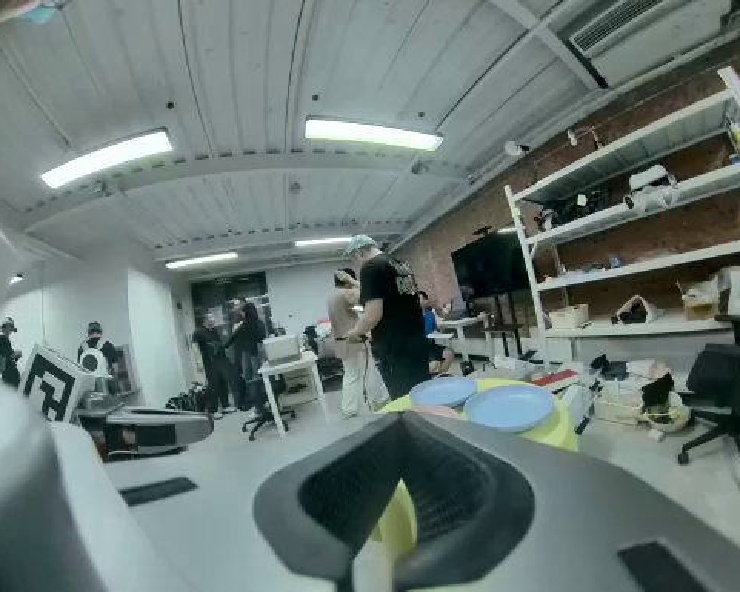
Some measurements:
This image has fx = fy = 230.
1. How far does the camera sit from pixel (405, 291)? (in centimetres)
128.8 centimetres.
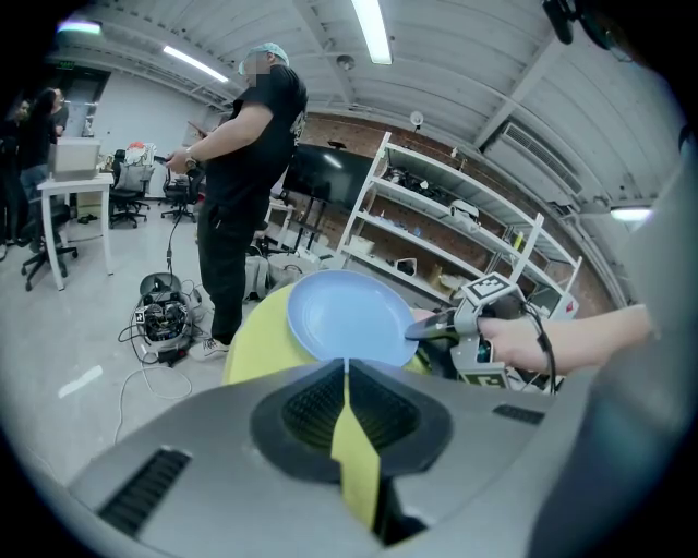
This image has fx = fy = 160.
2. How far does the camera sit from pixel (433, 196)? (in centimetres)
148.9 centimetres.
